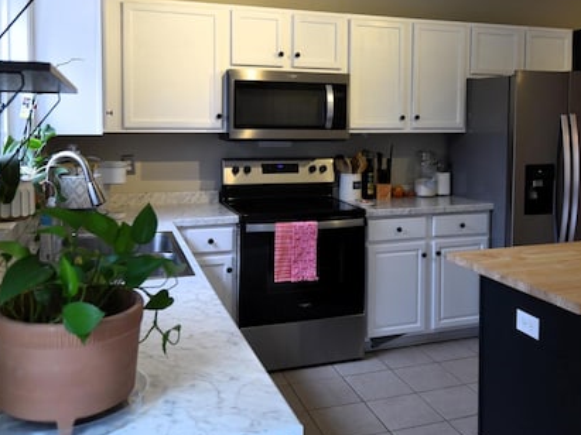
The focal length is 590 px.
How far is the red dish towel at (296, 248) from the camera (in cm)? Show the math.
Edge pixels: (296, 221), (296, 282)
Real span ~ 33.4 cm
Span in the image = 282 - 221 = 61 px
Depth = focal length * real span / span in the image = 590 * 33.4 / 61 = 323.0 cm
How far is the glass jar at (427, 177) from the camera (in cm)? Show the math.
Edge pixels: (424, 151), (426, 197)
Real span ~ 32.9 cm
Span in the image = sqrt((426 - 424)**2 + (197 - 151)**2) = 46 px
Depth = focal length * real span / span in the image = 590 * 32.9 / 46 = 422.0 cm
